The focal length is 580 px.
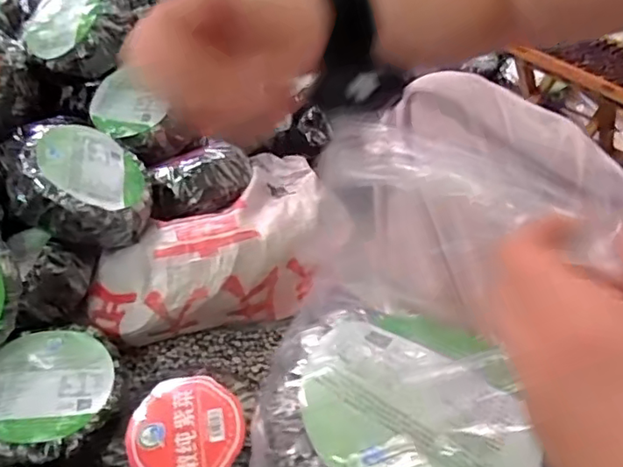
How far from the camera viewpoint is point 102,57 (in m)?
0.938

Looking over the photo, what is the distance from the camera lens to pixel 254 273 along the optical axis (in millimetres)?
837

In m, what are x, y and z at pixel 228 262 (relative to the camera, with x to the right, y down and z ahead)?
(-0.117, 0.040, 0.814)

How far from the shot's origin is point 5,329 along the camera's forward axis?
67.1 centimetres

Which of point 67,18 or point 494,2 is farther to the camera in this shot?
point 67,18

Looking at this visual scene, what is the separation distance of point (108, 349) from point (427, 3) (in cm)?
56.7

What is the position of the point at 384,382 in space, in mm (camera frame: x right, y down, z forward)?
(47, 97, 382)

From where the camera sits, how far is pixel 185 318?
0.797 metres

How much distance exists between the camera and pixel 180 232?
83.1cm

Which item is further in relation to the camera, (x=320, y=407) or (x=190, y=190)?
(x=190, y=190)

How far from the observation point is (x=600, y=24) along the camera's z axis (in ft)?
1.312

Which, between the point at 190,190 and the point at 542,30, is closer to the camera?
the point at 542,30

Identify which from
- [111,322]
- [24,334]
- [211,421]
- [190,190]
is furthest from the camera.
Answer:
[190,190]

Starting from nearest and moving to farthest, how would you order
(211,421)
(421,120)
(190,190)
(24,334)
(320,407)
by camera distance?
(320,407)
(421,120)
(211,421)
(24,334)
(190,190)

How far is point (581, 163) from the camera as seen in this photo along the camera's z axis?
51.2cm

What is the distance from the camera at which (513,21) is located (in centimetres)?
42.0

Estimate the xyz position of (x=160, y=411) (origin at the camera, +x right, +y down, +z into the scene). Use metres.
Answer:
(-0.175, 0.205, 0.674)

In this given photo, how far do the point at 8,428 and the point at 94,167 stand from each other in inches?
13.85

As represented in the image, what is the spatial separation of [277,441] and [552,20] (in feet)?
1.107

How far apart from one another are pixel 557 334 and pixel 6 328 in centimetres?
65.7

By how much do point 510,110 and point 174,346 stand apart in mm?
569

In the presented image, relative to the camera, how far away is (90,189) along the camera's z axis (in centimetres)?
77.2

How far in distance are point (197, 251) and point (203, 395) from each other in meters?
0.212
